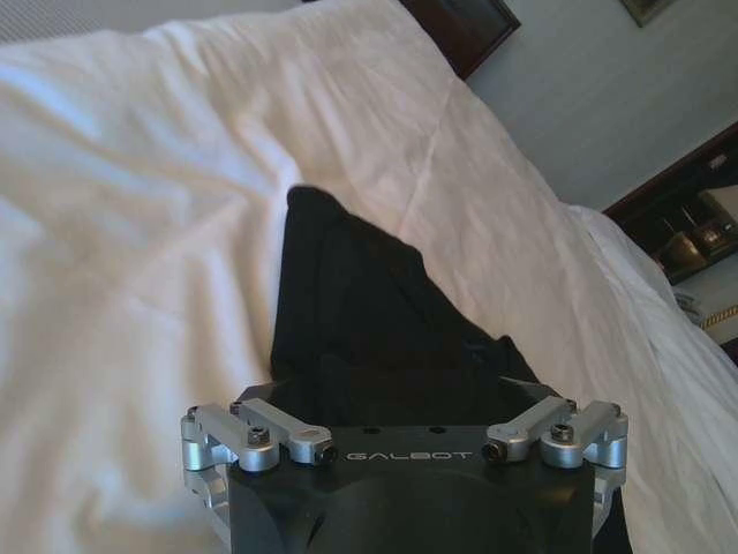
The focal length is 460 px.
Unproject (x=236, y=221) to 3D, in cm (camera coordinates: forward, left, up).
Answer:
(31.0, 9.2, 4.3)

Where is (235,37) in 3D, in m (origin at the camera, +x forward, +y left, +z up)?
(0.462, 0.139, 0.252)

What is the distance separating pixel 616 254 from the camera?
142.7 cm

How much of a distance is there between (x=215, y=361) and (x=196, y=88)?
0.225m

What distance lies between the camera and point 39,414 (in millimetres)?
172

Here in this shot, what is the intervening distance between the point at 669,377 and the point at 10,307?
3.895 feet

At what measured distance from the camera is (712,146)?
3117 mm

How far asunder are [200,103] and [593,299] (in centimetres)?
81.0

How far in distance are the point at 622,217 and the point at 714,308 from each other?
136.8 cm

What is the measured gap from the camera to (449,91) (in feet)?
3.540

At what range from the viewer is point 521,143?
340.1 centimetres

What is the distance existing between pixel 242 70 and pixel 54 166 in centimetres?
24.6

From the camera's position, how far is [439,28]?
2.694 metres

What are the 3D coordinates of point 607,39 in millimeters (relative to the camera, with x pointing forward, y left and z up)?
(2978, -1552, 1613)

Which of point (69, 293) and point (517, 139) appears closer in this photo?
point (69, 293)

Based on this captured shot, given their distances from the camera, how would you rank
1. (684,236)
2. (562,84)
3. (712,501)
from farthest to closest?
(562,84)
(684,236)
(712,501)

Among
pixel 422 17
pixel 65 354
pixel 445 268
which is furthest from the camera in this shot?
pixel 422 17

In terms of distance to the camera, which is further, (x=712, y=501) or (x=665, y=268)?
(x=665, y=268)

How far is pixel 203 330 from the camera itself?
0.241 metres

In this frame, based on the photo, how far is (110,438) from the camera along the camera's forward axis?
0.182m

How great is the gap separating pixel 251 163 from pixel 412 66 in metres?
0.734

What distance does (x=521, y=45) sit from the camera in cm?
307.8

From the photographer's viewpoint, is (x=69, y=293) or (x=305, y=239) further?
(x=305, y=239)
